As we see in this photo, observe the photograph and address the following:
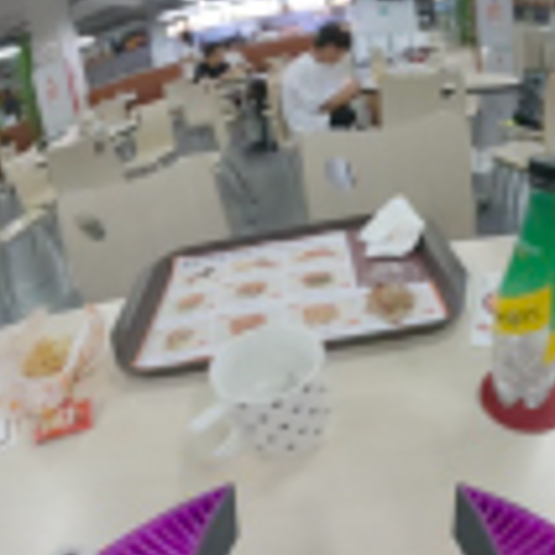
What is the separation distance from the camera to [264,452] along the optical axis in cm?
35.1

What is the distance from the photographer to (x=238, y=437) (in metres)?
0.345

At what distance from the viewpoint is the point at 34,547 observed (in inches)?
12.34

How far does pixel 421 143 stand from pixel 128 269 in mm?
617

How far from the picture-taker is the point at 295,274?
1.978ft

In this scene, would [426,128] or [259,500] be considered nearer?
[259,500]

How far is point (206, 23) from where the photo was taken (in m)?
6.735

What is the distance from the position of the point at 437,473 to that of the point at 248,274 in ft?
1.265

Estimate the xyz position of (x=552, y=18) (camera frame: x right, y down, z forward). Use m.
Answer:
(4.014, -4.231, 5.295)

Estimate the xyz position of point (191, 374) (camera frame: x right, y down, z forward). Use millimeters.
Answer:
(-95, 102, 481)

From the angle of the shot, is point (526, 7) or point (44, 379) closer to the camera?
point (44, 379)

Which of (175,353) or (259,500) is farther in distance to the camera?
(175,353)

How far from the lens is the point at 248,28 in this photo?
6825 millimetres

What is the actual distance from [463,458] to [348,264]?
32.8 cm

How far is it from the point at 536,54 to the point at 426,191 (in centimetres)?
575.4

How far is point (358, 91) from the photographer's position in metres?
2.209

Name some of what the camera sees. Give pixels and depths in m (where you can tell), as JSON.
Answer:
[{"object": "snack cup", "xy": [49, 369], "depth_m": 0.487}, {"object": "round table", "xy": [337, 526], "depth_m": 0.294}, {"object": "tray", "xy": [285, 290], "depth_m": 0.575}, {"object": "green bottle", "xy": [531, 290], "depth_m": 0.290}, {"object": "white mug", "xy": [269, 395]}]

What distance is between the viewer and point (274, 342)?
39.0 cm
